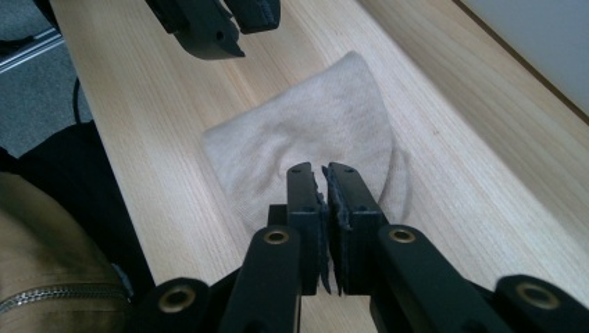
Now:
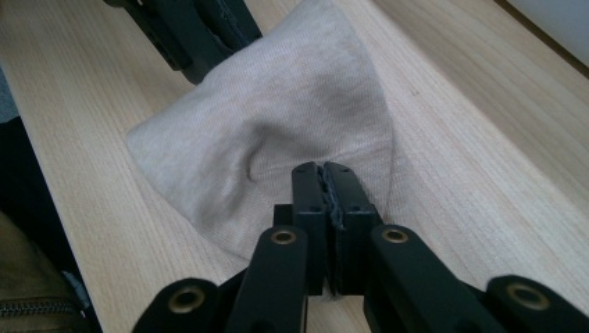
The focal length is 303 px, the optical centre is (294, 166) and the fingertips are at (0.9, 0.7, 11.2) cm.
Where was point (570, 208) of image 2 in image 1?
[568, 240]
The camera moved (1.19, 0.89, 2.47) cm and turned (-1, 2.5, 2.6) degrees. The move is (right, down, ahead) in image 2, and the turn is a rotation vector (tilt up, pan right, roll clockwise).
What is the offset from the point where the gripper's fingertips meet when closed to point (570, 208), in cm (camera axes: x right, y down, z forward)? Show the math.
Match in image 1: (568, 240)
Lens distortion: small
Corrected for the turn = (568, 240) rotated by (1, -2.5, -2.6) degrees = (547, 220)
Shift in x = 547 - 570 = -23 px
Pixels from centre = 547 - 294 = 253 px
Depth = (focal length · move right - pixels from centre · move ahead) / shift = (303 · 1.19 - 253 · 2.47) / (-23) = (360.57 - 624.91) / (-23) = -264.34 / (-23) = 11.5 cm
Right of the camera = (x - centre x) · depth / focal length = (570 - 294) · 11.5 / 303 = 10.5 cm
Down from the camera = (y - centre y) · depth / focal length = (208 - 166) · 11.5 / 303 = 1.6 cm
Offset = (right, down, depth) - fingertips = (10.5, 1.6, 11.5) - (0.9, 0.7, 11.2) = (9.6, 0.9, 0.3) cm
Between the fingers? no
